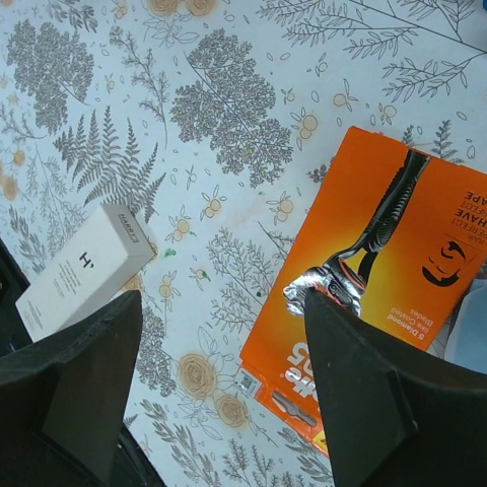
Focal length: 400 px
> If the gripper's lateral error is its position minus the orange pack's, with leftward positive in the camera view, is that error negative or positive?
Positive.
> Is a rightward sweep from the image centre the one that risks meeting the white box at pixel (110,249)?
No.
